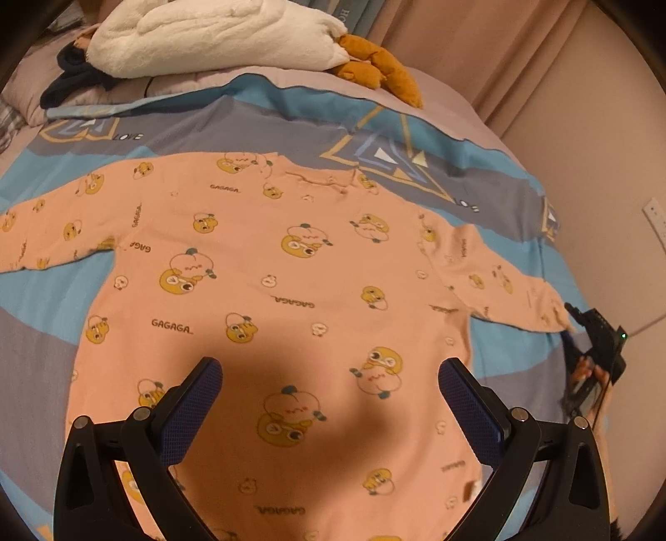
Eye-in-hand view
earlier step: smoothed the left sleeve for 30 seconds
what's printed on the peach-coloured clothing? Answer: It has little yellow and pale cartoon characters with some dark lettering scattered around.
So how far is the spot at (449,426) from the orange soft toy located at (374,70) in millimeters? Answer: 689 millimeters.
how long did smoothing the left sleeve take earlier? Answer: It took 30 seconds.
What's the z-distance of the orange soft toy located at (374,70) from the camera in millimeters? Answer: 447 millimeters.
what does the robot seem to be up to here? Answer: It looks like it's getting ready to fold or straighten a top laid out on a bed.
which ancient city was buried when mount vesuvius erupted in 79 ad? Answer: pompeii
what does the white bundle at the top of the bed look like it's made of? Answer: It looks like a soft, fluffy fleece or plush fabric.
